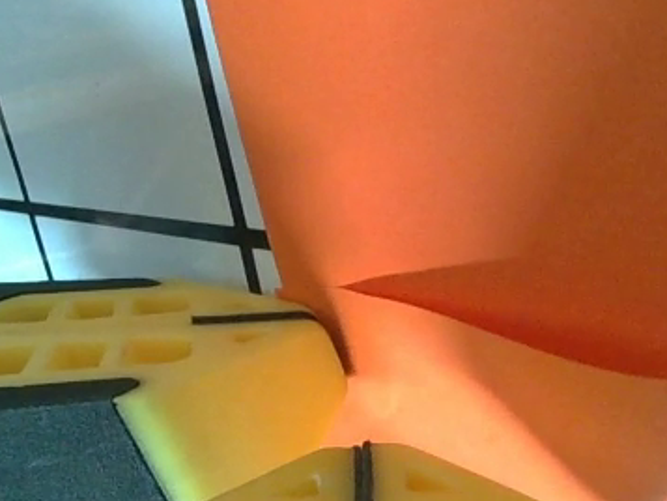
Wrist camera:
(1) How much more distant from the viewpoint is the point at column 563, row 462 than the point at column 561, row 62 (inches)? Tell me briefly.
Solution: by 0.8 inches
(2) the depth at the point at column 553, row 485 (inches)? Tell me briefly.
Solution: About 4.2 inches from the camera.
(3) Is the point at column 273, row 30 farther from the camera than the point at column 621, row 191, or is it the other way around? Answer in a sentence.
Solution: My answer is the point at column 273, row 30.
(4) Which is the more distant of the point at column 51, row 43 and the point at column 507, row 242? Answer in a sentence.
Solution: It's the point at column 51, row 43.
(5) How far do you reckon the point at column 273, row 30 is from the point at column 621, row 191 (inches)? Tell me briefly.
Solution: approx 2.4 inches
(6) Let me check the distance from the point at column 507, row 242 to the point at column 51, row 43. Report lengths in inches. Tell me briefly.
Solution: Somewhere around 4.8 inches.
